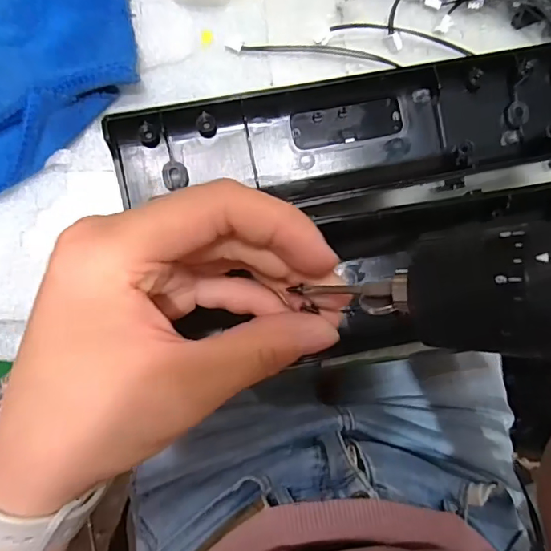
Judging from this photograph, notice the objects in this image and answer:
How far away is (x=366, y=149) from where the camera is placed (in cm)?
26.0

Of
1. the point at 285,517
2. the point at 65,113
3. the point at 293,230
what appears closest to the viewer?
the point at 293,230

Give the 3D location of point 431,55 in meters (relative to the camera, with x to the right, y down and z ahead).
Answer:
(0.091, -0.128, 0.267)

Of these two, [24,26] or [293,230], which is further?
[24,26]

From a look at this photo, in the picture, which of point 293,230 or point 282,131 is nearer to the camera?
point 293,230

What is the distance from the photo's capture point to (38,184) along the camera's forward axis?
0.836ft

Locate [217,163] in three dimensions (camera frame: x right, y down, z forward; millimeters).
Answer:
(-30, -60, 254)

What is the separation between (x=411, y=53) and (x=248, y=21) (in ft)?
0.313

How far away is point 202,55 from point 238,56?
0.020 metres

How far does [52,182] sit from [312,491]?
285mm

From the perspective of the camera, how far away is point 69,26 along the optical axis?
0.827 ft

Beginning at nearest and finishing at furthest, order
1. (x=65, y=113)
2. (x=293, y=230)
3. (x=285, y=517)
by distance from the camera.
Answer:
(x=293, y=230), (x=65, y=113), (x=285, y=517)

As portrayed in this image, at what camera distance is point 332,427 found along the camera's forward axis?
1.376 feet

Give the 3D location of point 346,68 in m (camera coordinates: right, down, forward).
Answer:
(0.041, -0.119, 0.267)

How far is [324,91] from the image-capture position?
264 mm

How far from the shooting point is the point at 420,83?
0.847 ft

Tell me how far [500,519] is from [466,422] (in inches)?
3.13

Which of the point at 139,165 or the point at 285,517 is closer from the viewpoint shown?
the point at 139,165

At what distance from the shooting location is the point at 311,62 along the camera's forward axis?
0.874 ft

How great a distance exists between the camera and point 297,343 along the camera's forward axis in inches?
6.58

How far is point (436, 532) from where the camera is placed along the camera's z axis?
348 mm

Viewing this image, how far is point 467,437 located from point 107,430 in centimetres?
37.8

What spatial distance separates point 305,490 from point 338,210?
0.231 meters
